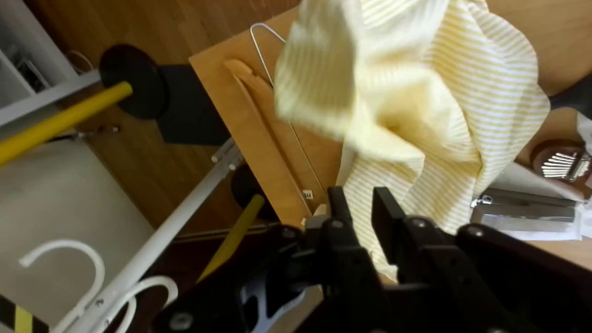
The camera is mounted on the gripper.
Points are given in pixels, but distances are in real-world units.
Pixel (126, 77) and pixel (269, 127) are 4.3 ft apart.
The picture puts pixel (265, 155) at a depth of 2.0 ft.
Taking depth into account, pixel (265, 155) and pixel (282, 186) are 0.2 ft apart.
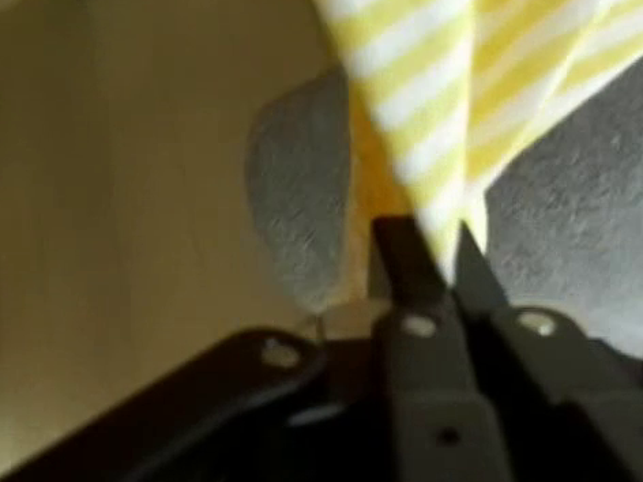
Pixel (131, 188) and pixel (200, 371) are 2.8 ft apart.
The picture puts pixel (42, 248) at a depth of 3.1 ft.
Taking depth into account, pixel (42, 248) and pixel (311, 200) are 1.9 ft apart.
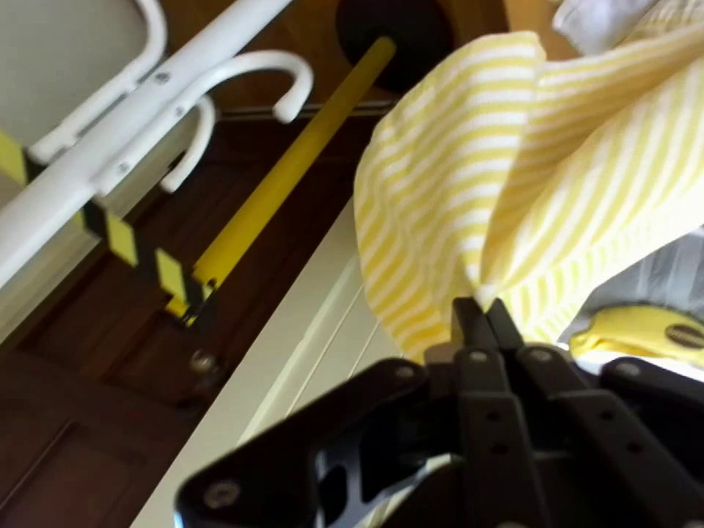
Pixel (364, 334) and pixel (664, 359) are 1.7 ft apart.
The picture puts pixel (276, 232) at a depth of 4.8 ft.
Taking depth into account, pixel (166, 445) and pixel (81, 253) are 2.9 ft apart.
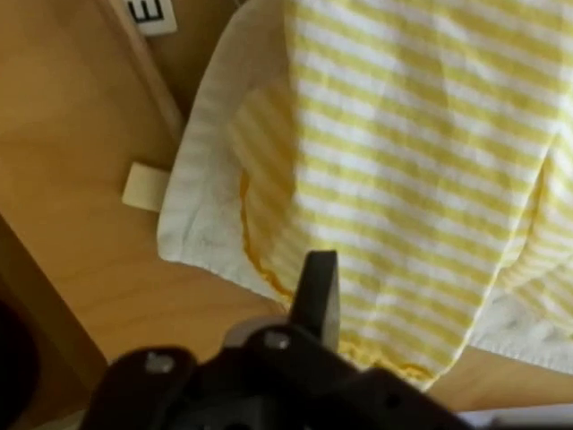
Pixel (301, 240) and the towel at (444, 98) are 0.2 ft apart.
The picture puts pixel (265, 296) at a depth of 1.0 ft.
Taking depth into account, pixel (73, 69) and pixel (265, 296) are 0.4 ft apart.
